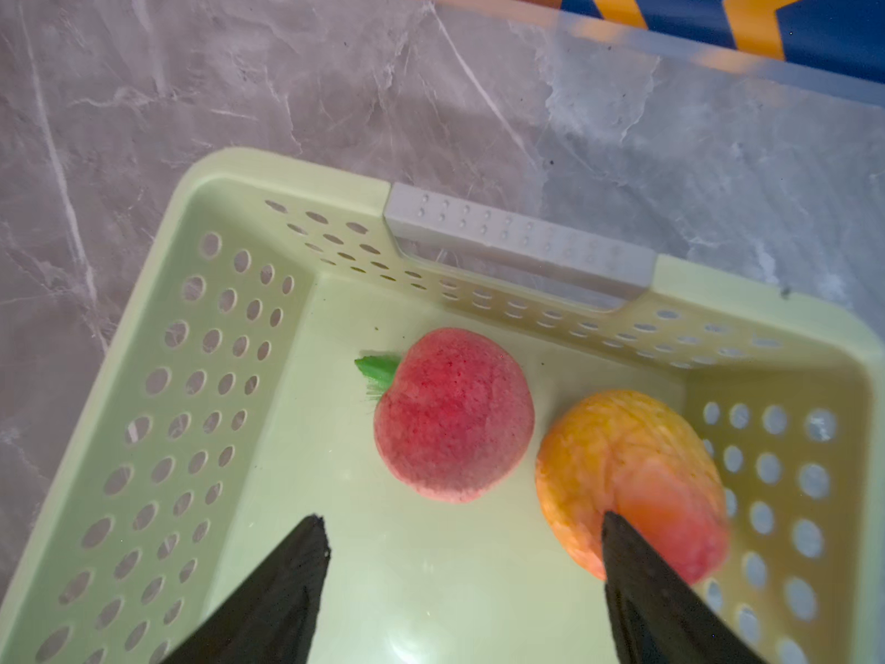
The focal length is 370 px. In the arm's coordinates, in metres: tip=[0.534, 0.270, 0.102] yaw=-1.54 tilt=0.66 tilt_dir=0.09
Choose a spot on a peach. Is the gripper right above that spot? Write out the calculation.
Peach: at (454, 413)
Spot straight below the gripper: (469, 504)
Offset right in the picture ≈ -0.005 m
Offset up in the picture ≈ 0.028 m
Picture right, in the arm's axes = (cos(yaw), sin(yaw)) = (cos(-1.54), sin(-1.54)) = (0.031, -1.000)
Picture up, in the arm's axes = (-sin(yaw), cos(yaw)) = (1.000, 0.031)
Move = offset right × picture right + offset up × picture up = -0.005 × (0.031, -1.000) + 0.028 × (1.000, 0.031) = (0.028, 0.006) m
Goal = tip + move = (0.534, 0.270) + (0.028, 0.006) = (0.562, 0.276) m
Distance to move = √(0.028² + 0.006²) = 0.029 m
Lined up (within 0.02 m)? 0.029 ≥ 0.02, so no
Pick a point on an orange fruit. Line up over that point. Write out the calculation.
Orange fruit: at (620, 460)
Spot straight below the gripper: (469, 504)
Offset right in the picture ≈ 0.049 m
Offset up in the picture ≈ 0.016 m
Picture right, in the arm's axes = (cos(yaw), sin(yaw)) = (cos(-1.54), sin(-1.54)) = (0.031, -1.000)
Picture up, in the arm's axes = (-sin(yaw), cos(yaw)) = (1.000, 0.031)
Move = offset right × picture right + offset up × picture up = 0.049 × (0.031, -1.000) + 0.016 × (1.000, 0.031) = (0.018, -0.049) m
Goal = tip + move = (0.534, 0.270) + (0.018, -0.049) = (0.552, 0.221) m
Distance to move = √(0.018² + (-0.049)²) = 0.052 m
Lined up already (within 0.02 m)? 0.052 ≥ 0.02, so no
